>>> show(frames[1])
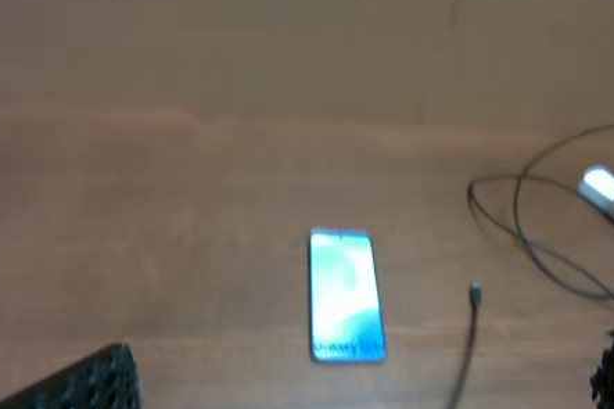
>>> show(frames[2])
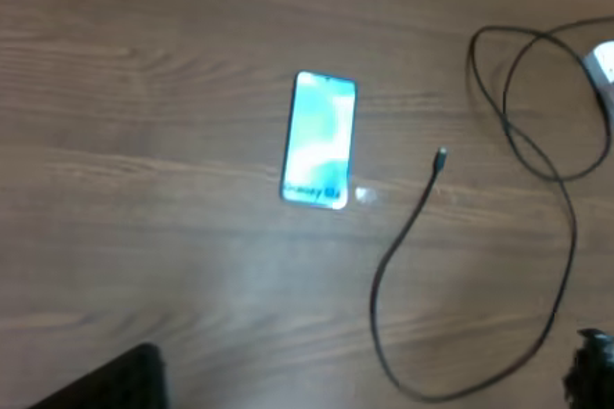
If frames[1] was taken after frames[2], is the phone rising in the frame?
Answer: no
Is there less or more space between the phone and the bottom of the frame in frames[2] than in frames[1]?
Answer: more
